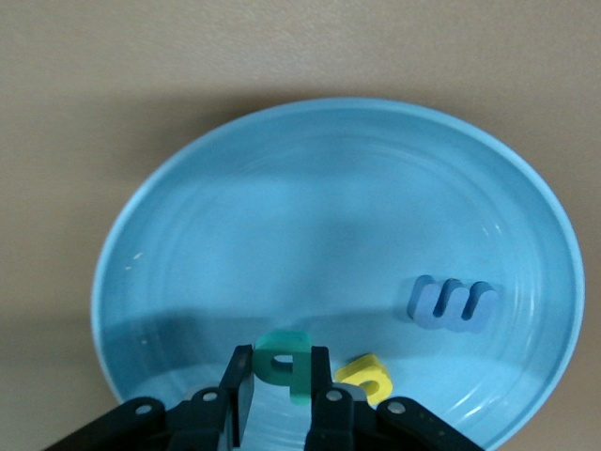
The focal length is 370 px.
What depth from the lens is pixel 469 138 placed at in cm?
11.9

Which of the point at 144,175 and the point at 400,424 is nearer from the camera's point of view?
the point at 400,424

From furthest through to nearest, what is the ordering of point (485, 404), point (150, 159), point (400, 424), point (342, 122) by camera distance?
point (485, 404) > point (150, 159) > point (342, 122) > point (400, 424)

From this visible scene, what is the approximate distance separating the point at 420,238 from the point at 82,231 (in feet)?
0.47

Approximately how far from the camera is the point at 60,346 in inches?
7.02

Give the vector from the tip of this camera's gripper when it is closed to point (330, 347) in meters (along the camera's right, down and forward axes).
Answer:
(0.023, -0.006, 0.011)

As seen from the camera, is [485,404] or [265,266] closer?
[265,266]

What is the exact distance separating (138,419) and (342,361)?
101 millimetres

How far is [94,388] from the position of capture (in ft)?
0.62

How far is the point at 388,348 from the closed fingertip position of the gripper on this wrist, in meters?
0.05

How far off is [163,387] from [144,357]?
0.063ft

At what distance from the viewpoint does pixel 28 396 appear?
190 millimetres

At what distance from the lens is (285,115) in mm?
114

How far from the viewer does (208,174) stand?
0.13 metres

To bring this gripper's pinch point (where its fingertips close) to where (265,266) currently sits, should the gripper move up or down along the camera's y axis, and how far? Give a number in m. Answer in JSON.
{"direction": "up", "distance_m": 0.046}

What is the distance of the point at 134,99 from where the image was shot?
0.14 metres

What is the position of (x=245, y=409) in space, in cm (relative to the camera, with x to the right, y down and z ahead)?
(-2.2, 7.0, 14.1)

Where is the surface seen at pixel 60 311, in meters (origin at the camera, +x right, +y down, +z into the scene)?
(-0.115, 0.039, 0.171)

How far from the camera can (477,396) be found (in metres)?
0.18

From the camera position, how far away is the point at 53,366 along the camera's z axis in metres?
0.18

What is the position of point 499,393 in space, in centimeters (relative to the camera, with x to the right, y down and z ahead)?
(9.5, 7.9, 17.4)

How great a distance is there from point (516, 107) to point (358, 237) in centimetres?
7.9

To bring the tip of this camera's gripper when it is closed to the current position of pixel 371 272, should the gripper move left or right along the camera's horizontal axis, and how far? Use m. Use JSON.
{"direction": "right", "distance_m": 0.040}

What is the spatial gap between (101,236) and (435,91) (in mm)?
149

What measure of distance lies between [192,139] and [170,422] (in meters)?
0.10

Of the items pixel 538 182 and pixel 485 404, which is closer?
pixel 538 182

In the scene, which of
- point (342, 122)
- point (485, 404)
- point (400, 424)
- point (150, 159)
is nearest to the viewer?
point (400, 424)
